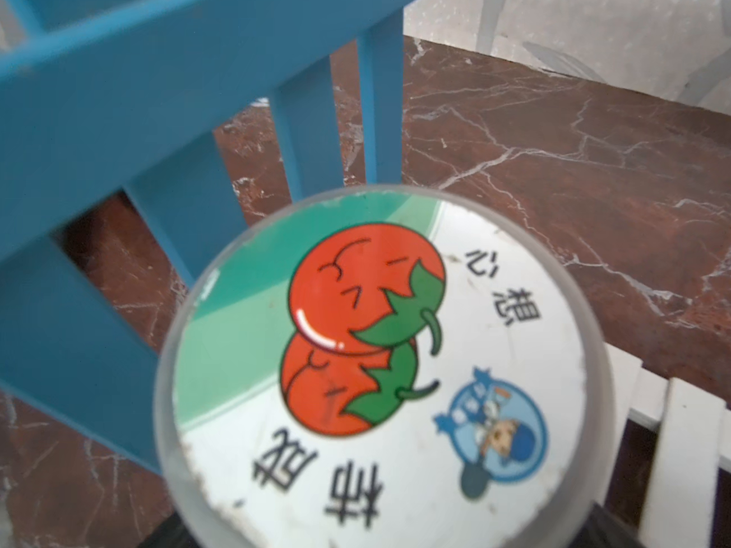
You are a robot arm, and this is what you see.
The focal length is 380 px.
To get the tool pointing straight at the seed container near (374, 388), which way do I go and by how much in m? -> Left 0.003 meters / up 0.043 meters
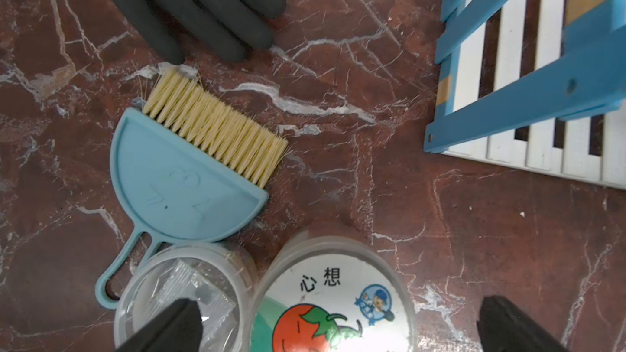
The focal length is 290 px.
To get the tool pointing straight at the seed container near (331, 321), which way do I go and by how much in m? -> Left 0.004 meters / down 0.041 meters
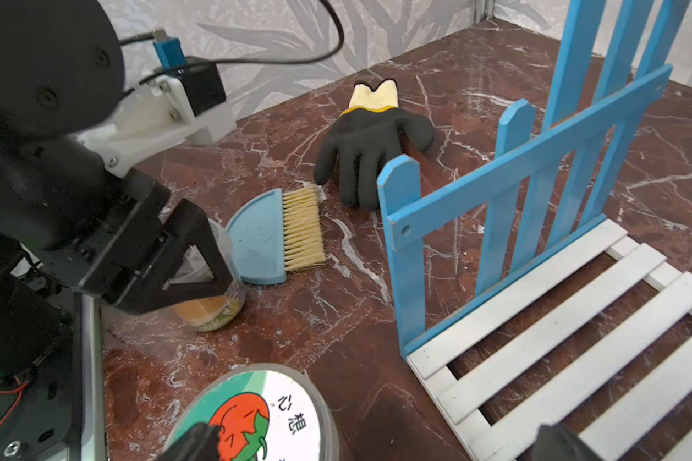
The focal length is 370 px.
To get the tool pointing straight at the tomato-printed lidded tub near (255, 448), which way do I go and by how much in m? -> Left 0.058 meters / down 0.077 meters
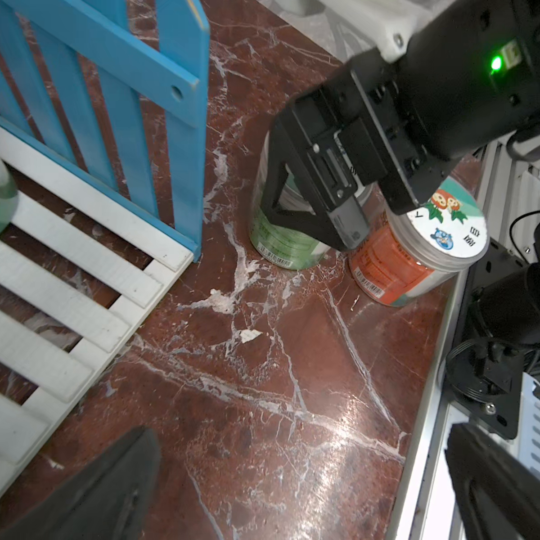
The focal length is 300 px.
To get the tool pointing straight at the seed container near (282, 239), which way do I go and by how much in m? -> Left 0.014 meters / up 0.002 meters
